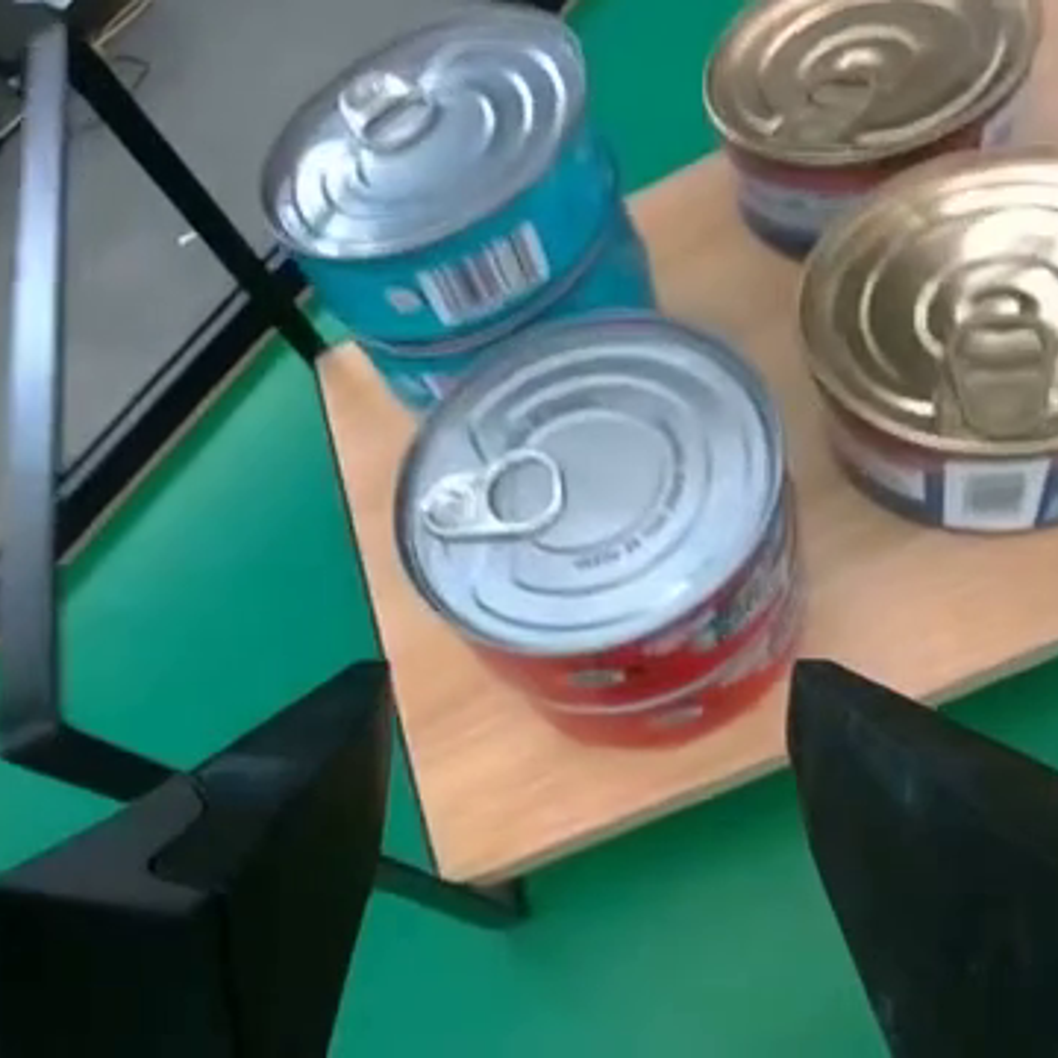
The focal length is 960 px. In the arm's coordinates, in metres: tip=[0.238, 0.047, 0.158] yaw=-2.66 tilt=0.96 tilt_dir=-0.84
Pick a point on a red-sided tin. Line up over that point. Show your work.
Red-sided tin: at (606, 530)
Spot straight below the gripper: (734, 946)
Offset right in the picture ~ -0.005 m
Offset up in the picture ~ 0.064 m
Picture right, in the arm's axes = (cos(yaw), sin(yaw)) = (cos(-2.66), sin(-2.66)) = (-0.886, -0.463)
Picture up, in the arm's axes = (-sin(yaw), cos(yaw)) = (0.463, -0.886)
Move = offset right * picture right + offset up * picture up = -0.005 * (-0.886, -0.463) + 0.064 * (0.463, -0.886) = (0.034, -0.054) m
New position = tip + move = (0.238, 0.047) + (0.034, -0.054) = (0.272, -0.007) m
Distance to move = sqrt(0.034**2 + (-0.054)**2) = 0.064 m
Already lined up (within 0.02 m)? 0.064 >= 0.02, so no
